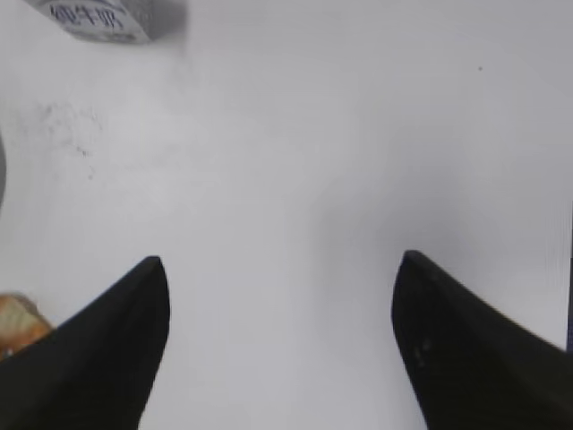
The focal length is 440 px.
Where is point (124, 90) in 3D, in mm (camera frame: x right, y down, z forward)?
(-130, -85, 349)

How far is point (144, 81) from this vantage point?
13.72 inches

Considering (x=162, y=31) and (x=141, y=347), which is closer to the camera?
(x=141, y=347)

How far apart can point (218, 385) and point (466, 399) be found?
1.021 feet

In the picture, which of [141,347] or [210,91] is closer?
[141,347]

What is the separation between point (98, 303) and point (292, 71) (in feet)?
0.935

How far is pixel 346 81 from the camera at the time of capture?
346 mm

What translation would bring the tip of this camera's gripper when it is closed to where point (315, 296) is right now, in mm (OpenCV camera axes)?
(23, 54, 235)

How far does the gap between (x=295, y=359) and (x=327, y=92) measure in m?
0.216

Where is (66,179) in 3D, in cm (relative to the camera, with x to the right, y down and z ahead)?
(-17.8, -1.5, 35.6)

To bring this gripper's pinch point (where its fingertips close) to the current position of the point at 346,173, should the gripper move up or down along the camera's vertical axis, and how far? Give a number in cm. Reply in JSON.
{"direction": "up", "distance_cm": 4.6}

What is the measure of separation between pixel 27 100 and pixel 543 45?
16.18 inches

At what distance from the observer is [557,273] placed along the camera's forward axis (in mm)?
357

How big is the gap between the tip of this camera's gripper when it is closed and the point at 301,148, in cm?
23.7

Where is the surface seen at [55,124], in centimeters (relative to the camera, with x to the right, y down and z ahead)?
(-18.6, -5.9, 35.5)

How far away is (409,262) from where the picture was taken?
0.114 m

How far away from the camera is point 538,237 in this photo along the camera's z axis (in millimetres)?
355

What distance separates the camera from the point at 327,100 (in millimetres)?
347

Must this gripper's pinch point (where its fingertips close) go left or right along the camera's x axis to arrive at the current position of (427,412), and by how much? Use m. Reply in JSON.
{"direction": "right", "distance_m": 0.033}

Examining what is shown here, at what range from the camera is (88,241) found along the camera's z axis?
0.355 meters

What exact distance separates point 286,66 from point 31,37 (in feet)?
0.662

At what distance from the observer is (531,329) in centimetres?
36.0

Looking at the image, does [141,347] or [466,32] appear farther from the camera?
[466,32]

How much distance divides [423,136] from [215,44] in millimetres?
179

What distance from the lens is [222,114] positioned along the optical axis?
348 millimetres
